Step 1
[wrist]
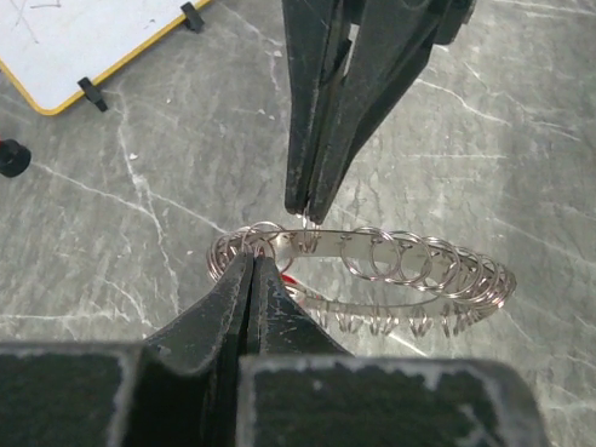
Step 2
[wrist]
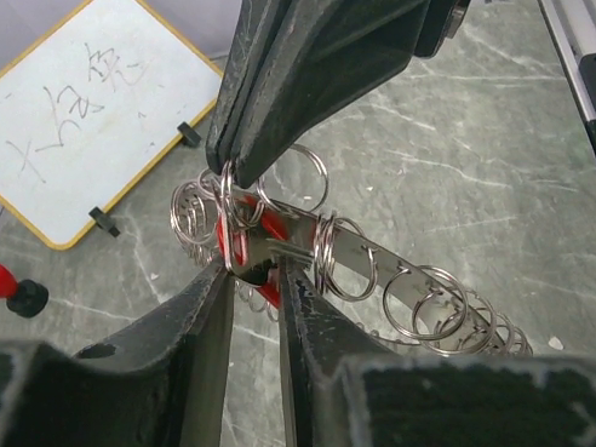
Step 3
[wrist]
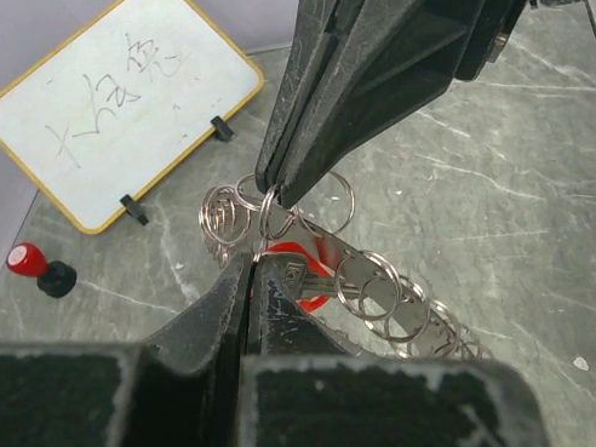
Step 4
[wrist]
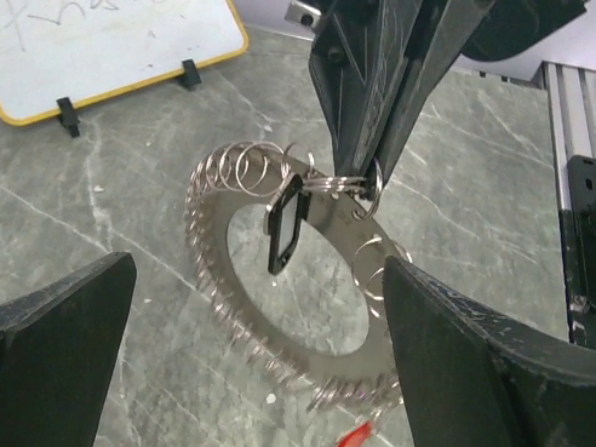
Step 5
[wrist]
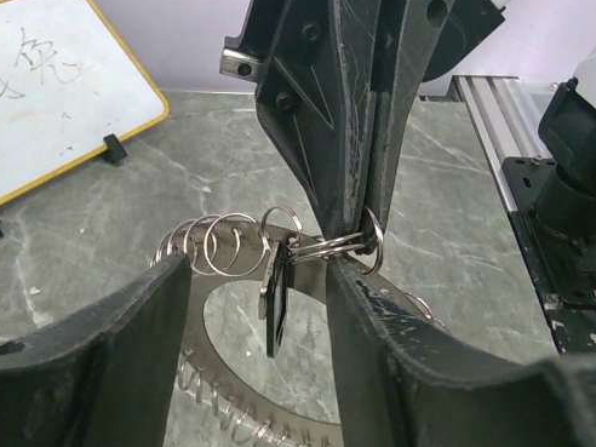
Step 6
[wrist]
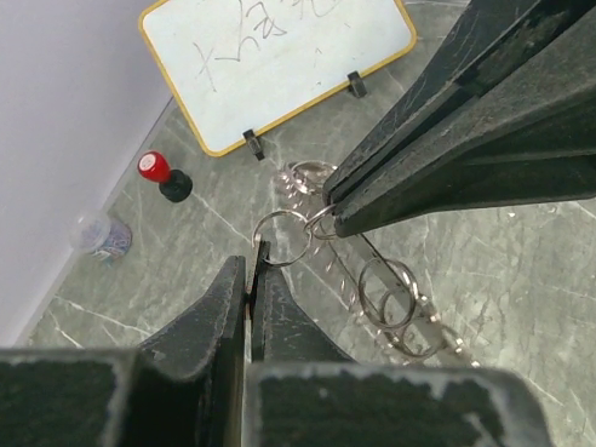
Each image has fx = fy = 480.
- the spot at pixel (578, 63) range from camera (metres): 0.092
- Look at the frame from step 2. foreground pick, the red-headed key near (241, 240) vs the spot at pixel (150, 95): red-headed key near (241, 240)
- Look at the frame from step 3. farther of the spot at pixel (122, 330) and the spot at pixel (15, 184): spot at pixel (15, 184)
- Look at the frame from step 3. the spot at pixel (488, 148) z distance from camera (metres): 0.494
